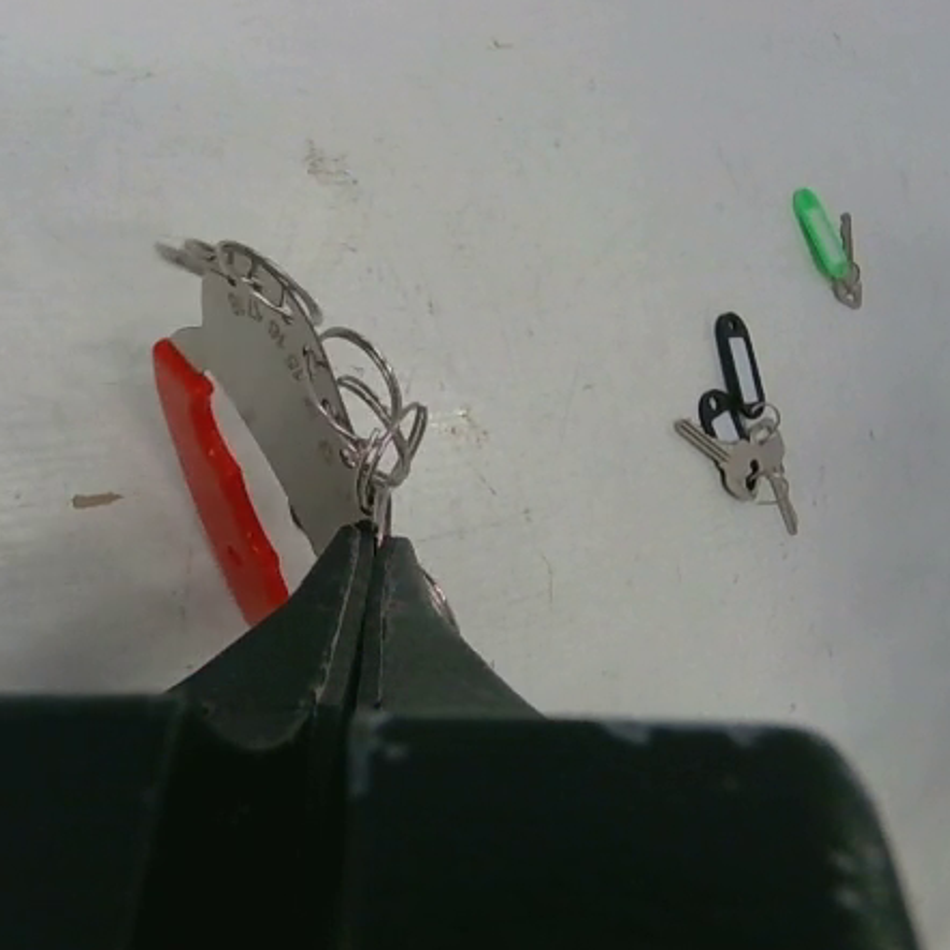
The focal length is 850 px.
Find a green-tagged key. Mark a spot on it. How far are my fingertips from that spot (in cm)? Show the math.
Where the fingertips would meet: pixel (375, 552), depth ≈ 14.9 cm
Green-tagged key: pixel (830, 246), depth ≈ 42.1 cm
Forward = object depth - fingertip depth = 42.1 - 14.9 = 27.2 cm
Right of the fingertips ≈ 21.9 cm
Down from the fingertips ≈ -12.2 cm
Straight-line distance = √(forward² + right² + down²) = √(27.2² + 21.9² + (-12.2)²) = 37.0 cm
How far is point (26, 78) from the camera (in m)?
0.227
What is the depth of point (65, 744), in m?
0.033
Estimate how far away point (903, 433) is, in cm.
44.3
